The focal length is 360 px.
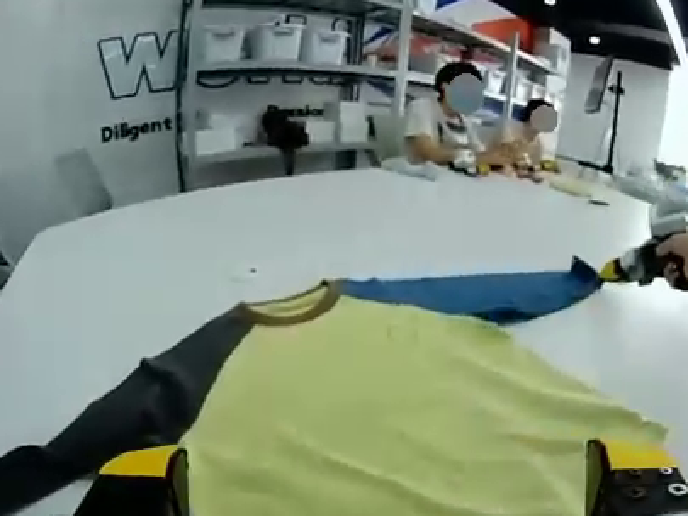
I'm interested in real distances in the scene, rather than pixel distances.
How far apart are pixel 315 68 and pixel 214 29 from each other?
0.695m

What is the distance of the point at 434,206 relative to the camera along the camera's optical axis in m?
0.865

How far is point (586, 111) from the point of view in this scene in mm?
1842

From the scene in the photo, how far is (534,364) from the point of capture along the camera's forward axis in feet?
1.072

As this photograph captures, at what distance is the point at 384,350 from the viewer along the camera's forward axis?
0.354m

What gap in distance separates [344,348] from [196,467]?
0.620 feet

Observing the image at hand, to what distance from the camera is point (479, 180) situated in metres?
1.225

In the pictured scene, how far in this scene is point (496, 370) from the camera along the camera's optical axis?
32.0 centimetres

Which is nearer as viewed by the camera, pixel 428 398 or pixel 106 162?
pixel 428 398

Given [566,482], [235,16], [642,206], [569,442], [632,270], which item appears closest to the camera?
[566,482]

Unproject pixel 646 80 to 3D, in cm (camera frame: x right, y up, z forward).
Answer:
(478.6, 312.1, 380.7)

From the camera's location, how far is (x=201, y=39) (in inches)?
66.06

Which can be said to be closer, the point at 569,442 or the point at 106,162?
the point at 569,442

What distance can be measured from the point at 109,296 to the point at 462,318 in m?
0.488

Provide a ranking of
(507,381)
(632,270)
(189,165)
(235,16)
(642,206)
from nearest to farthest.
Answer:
(507,381), (632,270), (642,206), (189,165), (235,16)

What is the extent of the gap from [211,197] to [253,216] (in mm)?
233

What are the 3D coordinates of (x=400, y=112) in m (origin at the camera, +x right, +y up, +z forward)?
(0.388, 1.079, 2.494)

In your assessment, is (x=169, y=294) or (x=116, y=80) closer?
(x=169, y=294)

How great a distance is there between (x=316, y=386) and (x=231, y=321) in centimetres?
14.2

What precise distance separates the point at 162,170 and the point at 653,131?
655.1 centimetres

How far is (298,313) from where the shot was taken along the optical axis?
0.417m

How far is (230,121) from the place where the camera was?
208.3 centimetres

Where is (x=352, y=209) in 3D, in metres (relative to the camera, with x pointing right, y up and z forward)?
(0.018, 0.109, 0.805)
